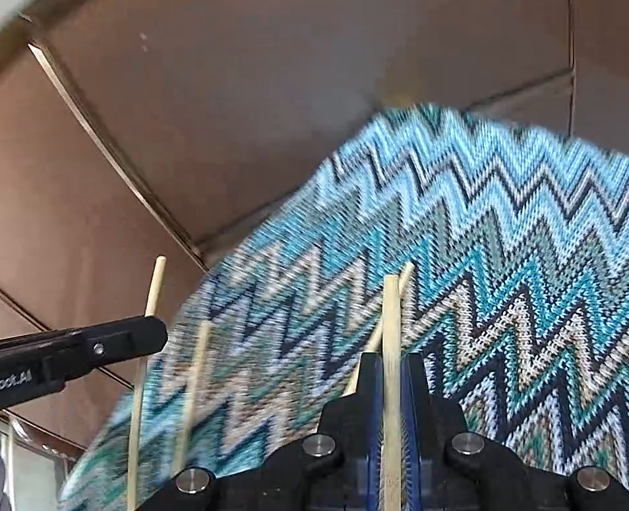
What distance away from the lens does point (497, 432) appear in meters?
0.20

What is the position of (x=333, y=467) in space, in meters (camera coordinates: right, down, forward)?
(0.002, 0.043, 0.075)

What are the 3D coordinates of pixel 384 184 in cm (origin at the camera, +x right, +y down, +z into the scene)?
(6.2, -6.3, 35.6)

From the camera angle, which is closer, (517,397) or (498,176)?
(517,397)

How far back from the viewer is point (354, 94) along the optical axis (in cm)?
41.5

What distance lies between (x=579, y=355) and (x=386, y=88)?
0.34 m

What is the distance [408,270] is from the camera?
0.28 metres

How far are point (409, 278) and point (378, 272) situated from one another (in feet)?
0.08

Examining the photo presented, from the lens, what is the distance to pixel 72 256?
434mm

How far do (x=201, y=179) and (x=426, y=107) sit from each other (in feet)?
0.84

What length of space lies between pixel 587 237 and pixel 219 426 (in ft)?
0.99

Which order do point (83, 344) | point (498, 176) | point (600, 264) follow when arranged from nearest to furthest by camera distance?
point (83, 344) < point (600, 264) < point (498, 176)

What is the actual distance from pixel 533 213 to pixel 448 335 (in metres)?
0.12

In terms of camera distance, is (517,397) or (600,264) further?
(600,264)

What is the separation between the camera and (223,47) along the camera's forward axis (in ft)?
1.12

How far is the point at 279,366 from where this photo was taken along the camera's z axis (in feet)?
0.92

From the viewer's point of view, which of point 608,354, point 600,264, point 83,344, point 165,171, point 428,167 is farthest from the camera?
point 165,171

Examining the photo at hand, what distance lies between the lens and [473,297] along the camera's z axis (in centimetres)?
25.7

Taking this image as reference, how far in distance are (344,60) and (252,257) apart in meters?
0.22

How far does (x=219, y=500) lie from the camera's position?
6.8 centimetres

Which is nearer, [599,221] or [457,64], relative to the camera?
[599,221]

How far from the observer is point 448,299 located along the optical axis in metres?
0.26

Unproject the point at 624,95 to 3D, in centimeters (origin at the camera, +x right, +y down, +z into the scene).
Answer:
(52.1, -28.9, 51.0)
